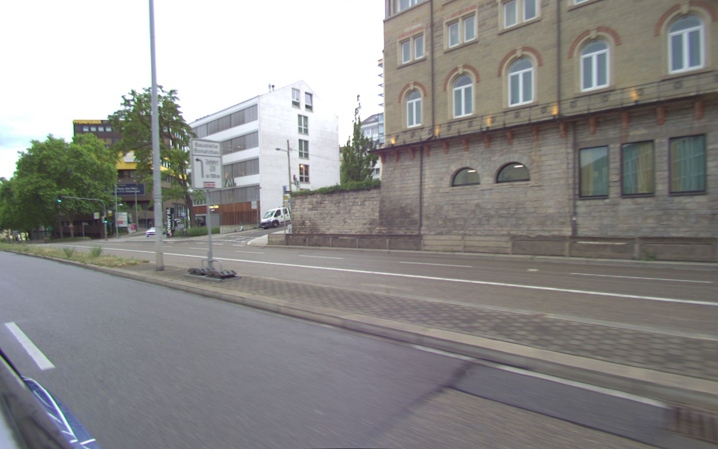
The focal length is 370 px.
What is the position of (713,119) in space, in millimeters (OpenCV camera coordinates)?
(13853, -3870, 14351)

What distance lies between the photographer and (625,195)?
52.9 ft

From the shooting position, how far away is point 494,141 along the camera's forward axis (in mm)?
19767

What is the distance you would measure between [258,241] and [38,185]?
61.0 m

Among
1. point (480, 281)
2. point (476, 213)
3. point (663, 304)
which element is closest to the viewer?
point (663, 304)

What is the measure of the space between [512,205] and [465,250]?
14.3ft

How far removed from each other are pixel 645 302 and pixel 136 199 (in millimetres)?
83541

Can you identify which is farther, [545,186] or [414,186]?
[414,186]

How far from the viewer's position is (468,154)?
20.7 m

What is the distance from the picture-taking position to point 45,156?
6198 centimetres

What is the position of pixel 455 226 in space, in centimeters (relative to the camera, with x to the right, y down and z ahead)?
(573, 18, 2097)

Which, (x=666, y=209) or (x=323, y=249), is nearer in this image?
(x=666, y=209)

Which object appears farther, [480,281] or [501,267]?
[501,267]

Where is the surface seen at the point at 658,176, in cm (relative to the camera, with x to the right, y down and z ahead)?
(1257, -188, 1538)

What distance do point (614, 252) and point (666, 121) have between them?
649 centimetres

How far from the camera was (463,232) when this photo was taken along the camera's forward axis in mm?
16971

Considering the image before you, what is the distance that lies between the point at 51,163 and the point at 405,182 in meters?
66.5

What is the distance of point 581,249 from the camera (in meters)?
13.9

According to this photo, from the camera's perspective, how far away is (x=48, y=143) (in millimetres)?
64659

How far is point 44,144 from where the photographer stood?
2471 inches

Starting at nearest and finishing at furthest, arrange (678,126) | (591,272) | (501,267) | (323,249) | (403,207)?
(591,272)
(501,267)
(678,126)
(323,249)
(403,207)

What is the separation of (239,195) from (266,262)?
38.2 metres

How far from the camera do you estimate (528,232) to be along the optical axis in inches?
727
